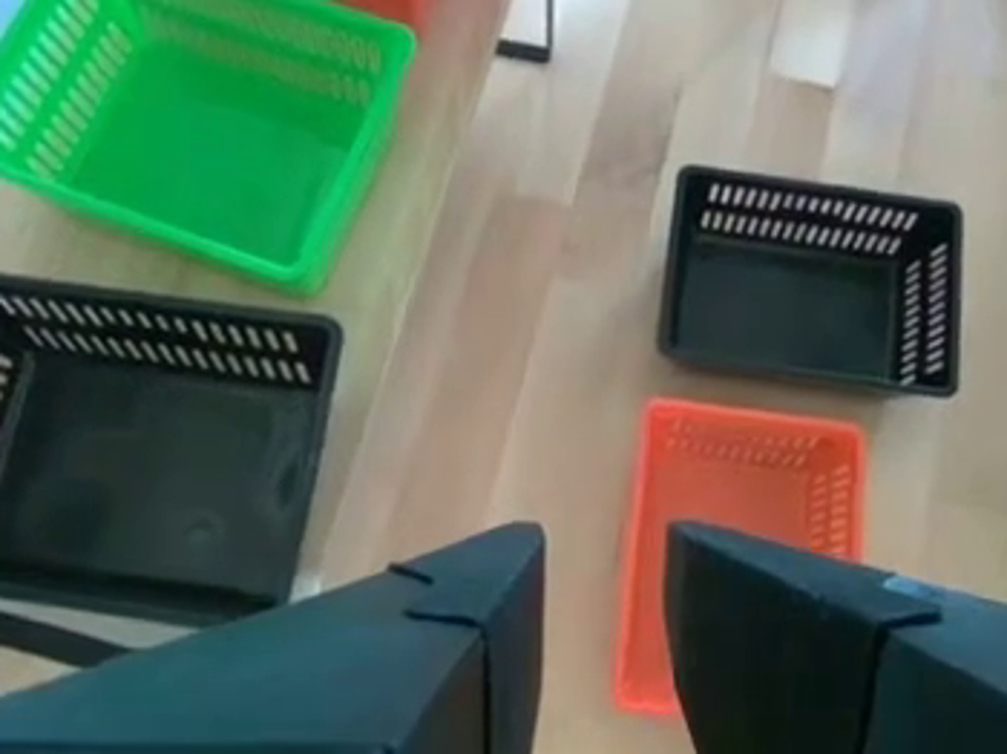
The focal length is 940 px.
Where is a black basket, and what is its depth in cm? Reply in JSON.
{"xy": [809, 269], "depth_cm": 56.1}
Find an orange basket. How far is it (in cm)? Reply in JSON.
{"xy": [746, 470], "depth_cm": 52.2}
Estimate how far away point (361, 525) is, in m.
0.519
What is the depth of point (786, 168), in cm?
58.0
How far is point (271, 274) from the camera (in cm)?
33.9
